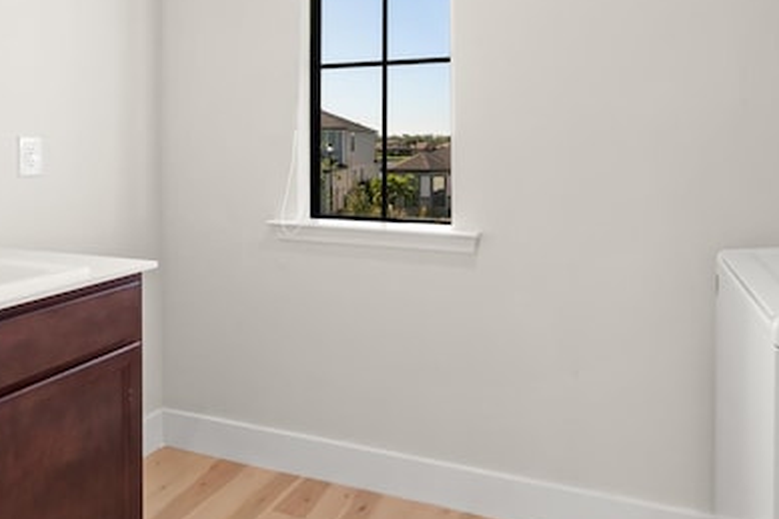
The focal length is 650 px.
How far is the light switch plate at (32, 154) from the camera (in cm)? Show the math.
Opposite edges: (29, 136), (29, 177)
Physical size ≈ 12.8 cm
Size in the image = 177 − 136 = 41 px
Distance = focal length × physical size ÷ size in the image = 650 × 12.8 ÷ 41 = 202.9 cm
